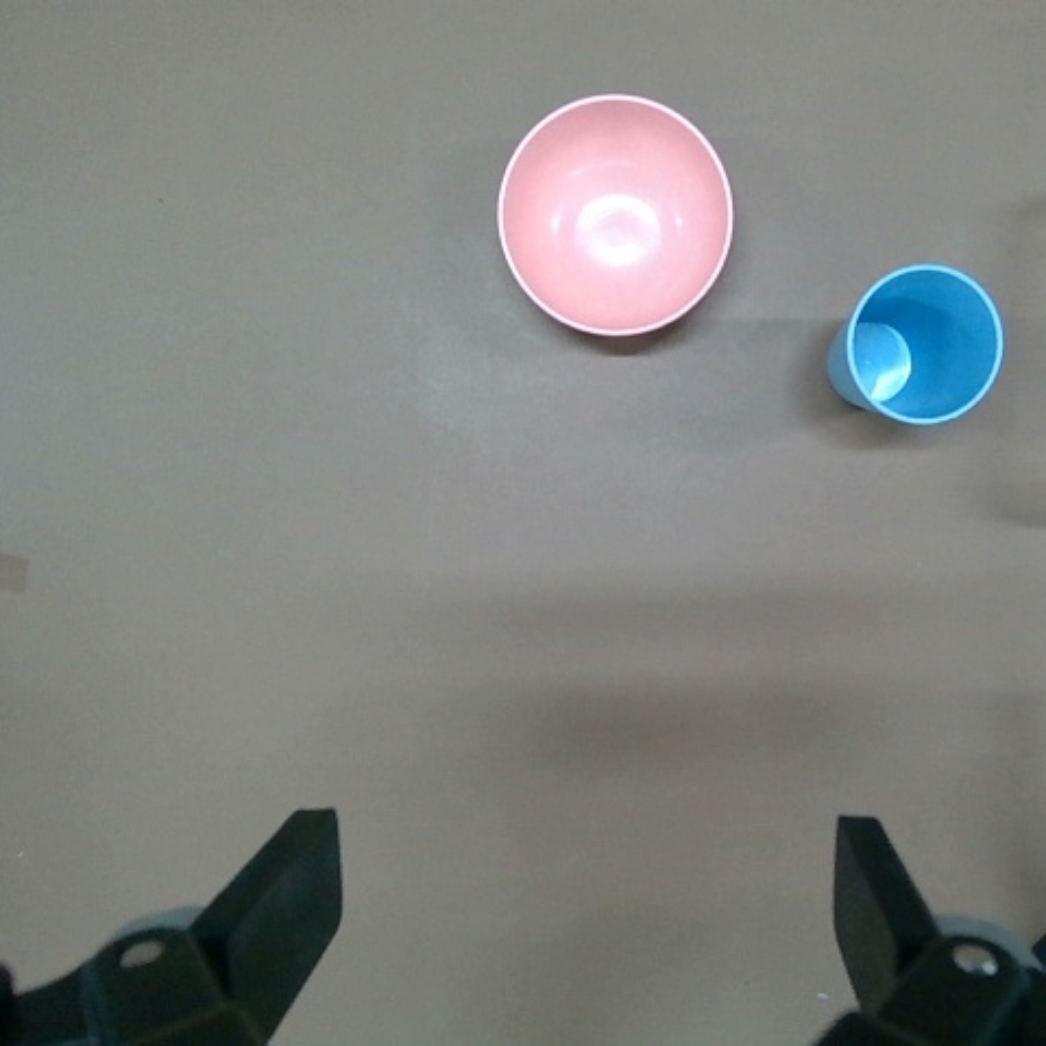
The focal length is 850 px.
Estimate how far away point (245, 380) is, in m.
0.54
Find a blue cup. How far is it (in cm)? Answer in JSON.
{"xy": [918, 349], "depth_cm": 52.8}
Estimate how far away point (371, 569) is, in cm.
55.4
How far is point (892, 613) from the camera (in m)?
0.56
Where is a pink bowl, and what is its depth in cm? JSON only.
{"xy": [613, 190], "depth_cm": 51.9}
